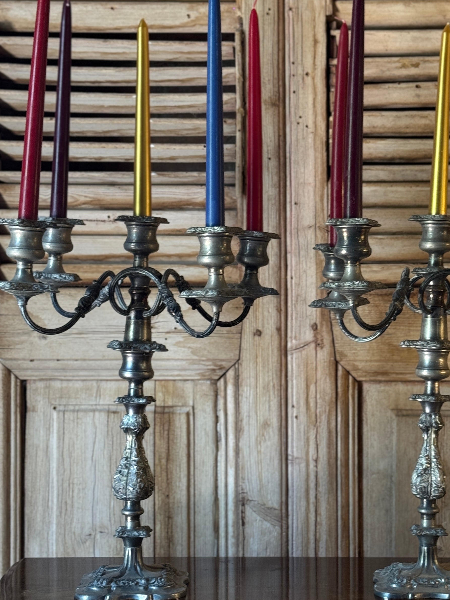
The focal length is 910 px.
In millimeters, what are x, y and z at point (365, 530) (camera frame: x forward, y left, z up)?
(1588, -248, -407)

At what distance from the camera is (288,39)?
5.31ft

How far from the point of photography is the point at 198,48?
161cm

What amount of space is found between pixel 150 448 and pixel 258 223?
51 cm

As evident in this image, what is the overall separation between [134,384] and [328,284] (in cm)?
31

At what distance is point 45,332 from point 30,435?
0.40 m

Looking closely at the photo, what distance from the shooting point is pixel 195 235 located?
4.04 ft

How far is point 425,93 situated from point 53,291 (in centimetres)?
74

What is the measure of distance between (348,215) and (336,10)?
544 millimetres

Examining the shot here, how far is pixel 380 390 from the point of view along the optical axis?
159cm

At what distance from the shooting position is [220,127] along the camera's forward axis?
1.19m

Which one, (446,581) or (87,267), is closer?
(446,581)

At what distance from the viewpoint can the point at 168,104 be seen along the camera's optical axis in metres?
1.62

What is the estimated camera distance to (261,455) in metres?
1.61

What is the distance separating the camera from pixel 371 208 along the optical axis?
159 centimetres

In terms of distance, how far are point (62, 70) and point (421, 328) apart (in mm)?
646

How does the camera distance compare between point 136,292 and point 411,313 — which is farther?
point 411,313

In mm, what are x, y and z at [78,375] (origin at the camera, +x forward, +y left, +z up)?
(1642, 260, -135)

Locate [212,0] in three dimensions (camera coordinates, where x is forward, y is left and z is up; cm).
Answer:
(119, 2, 39)

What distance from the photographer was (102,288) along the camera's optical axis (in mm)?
1316

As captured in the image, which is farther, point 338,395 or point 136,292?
point 338,395
